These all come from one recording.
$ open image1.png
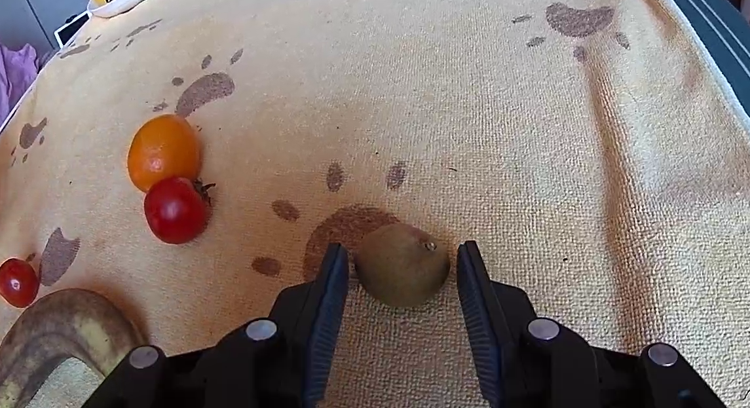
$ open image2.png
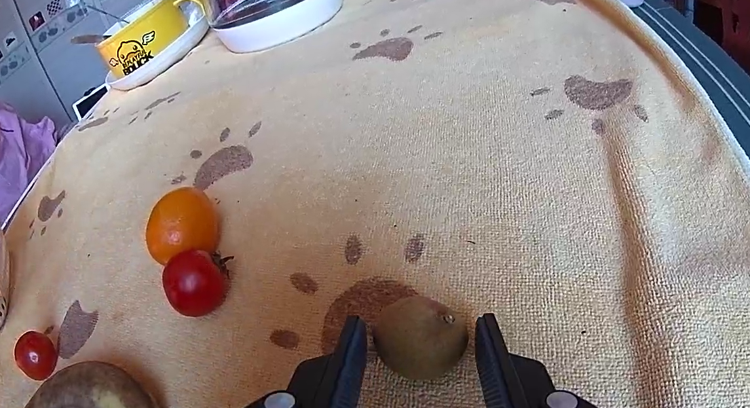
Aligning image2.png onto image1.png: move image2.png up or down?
up
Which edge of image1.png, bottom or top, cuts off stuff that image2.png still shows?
top
